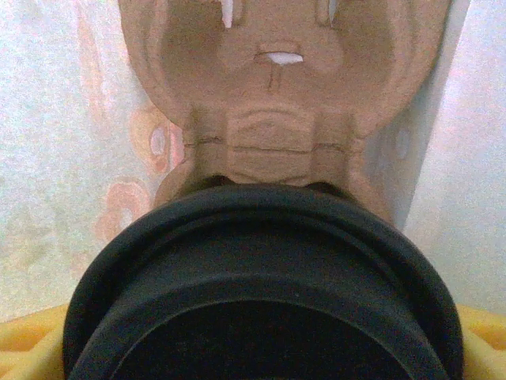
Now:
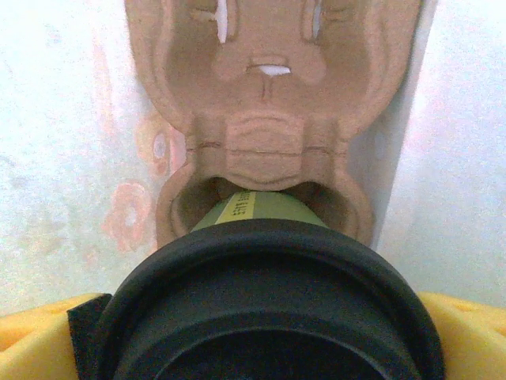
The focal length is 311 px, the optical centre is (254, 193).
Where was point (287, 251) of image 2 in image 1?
moved
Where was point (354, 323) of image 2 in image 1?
on the gripper
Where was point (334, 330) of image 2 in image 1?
on the gripper
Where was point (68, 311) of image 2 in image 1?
on the gripper
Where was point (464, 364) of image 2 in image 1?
on the gripper
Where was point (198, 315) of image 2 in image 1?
on the gripper
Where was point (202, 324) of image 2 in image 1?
on the gripper
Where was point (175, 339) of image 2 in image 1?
on the gripper
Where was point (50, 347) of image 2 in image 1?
on the gripper
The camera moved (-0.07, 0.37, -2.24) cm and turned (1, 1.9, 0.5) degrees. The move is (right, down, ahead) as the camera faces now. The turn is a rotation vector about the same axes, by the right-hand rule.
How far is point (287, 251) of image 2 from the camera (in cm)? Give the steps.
In image 1: it moved, so can't triangulate
Estimated depth ≈ 7.1 cm
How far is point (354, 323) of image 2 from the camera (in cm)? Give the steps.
In image 1: it moves with the camera, so can't triangulate
Estimated depth ≈ 6.0 cm
